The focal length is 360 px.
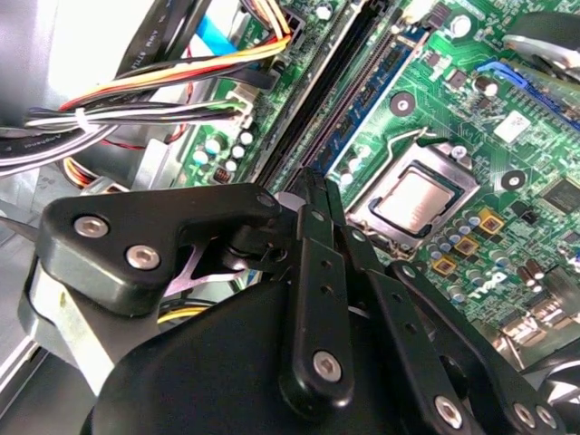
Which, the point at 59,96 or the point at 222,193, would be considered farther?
the point at 59,96

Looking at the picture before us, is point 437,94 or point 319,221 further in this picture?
point 437,94

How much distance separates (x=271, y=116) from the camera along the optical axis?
17.6 cm

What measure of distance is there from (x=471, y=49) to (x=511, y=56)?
1.6 cm

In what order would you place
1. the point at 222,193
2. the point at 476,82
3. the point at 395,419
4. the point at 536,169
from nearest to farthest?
the point at 395,419 < the point at 222,193 < the point at 476,82 < the point at 536,169

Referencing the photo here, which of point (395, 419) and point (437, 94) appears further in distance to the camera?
point (437, 94)

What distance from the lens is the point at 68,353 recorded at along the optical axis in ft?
0.259

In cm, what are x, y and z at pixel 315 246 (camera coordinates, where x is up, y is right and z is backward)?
(-0.9, 0.8, -10.0)

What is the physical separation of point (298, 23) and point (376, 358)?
121 millimetres

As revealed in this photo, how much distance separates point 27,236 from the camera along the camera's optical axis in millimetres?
149

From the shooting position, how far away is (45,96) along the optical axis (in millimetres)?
203

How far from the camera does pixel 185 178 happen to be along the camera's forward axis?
206 mm

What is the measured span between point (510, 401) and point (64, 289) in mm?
99

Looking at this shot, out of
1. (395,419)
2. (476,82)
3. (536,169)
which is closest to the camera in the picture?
(395,419)

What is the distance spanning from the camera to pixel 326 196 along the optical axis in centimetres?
14.9

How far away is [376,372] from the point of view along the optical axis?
0.252 feet

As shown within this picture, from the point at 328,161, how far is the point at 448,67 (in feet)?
0.231

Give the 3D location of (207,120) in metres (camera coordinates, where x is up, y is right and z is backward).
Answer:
(0.038, -0.033, -0.147)

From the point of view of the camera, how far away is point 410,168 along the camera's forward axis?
0.185 m

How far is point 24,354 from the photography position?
0.550 feet

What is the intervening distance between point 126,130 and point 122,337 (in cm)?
17.1

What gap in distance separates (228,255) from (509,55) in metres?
0.147

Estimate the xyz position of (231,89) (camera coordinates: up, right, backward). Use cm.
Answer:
(5.7, -2.6, -16.3)
